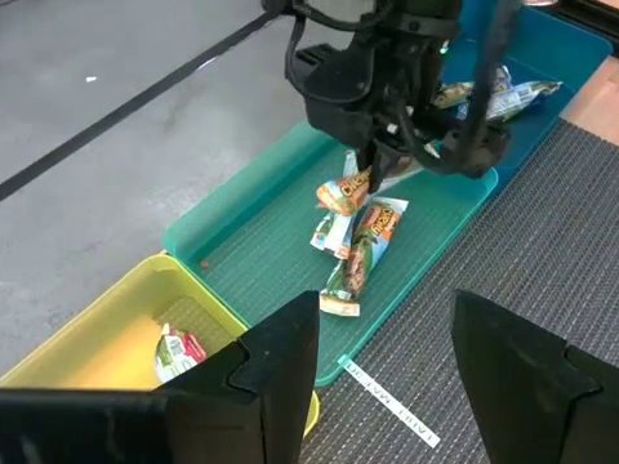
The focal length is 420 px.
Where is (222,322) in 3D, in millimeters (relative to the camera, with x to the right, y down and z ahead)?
(-75, 79, 365)

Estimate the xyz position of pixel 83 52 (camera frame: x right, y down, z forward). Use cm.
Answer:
(-101.7, -81.1, 194.0)

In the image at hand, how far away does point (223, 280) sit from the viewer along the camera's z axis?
0.40 m

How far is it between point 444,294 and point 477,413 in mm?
314

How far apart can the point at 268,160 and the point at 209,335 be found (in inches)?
6.78

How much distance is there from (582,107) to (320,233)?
1.261ft

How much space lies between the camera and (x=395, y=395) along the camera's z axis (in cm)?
34.2

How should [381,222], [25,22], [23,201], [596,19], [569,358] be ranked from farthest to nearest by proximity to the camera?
[25,22] → [23,201] → [596,19] → [381,222] → [569,358]

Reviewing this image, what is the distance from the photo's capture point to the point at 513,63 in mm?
547

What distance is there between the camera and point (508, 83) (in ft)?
1.63

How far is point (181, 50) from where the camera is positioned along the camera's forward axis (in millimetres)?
1912

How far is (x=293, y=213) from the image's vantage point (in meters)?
0.44

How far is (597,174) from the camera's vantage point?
449 mm

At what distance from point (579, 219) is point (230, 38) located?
1876mm

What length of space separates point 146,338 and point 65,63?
1.97 meters

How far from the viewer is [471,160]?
271 millimetres

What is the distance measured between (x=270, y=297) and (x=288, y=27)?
187.7 centimetres

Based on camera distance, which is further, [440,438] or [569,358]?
[440,438]

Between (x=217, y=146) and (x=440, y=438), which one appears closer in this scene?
(x=440, y=438)

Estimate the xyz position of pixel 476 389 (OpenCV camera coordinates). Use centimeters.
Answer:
(3.6, 3.4, 8.7)

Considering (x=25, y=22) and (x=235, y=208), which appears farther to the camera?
(x=25, y=22)

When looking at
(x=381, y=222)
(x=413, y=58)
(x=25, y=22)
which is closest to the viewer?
(x=413, y=58)

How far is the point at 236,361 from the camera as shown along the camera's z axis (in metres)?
0.07
